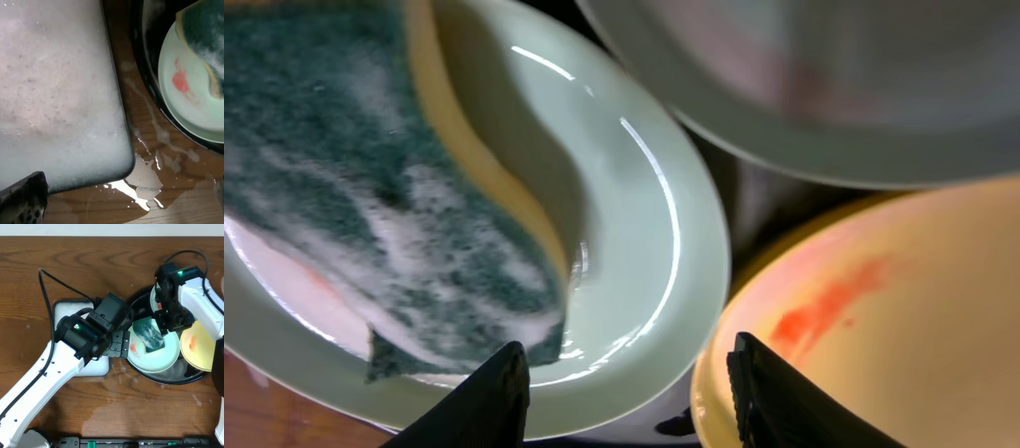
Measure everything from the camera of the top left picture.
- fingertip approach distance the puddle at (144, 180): 142 millimetres
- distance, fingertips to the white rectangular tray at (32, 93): 202 millimetres
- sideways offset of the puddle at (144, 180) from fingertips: right by 16 millimetres
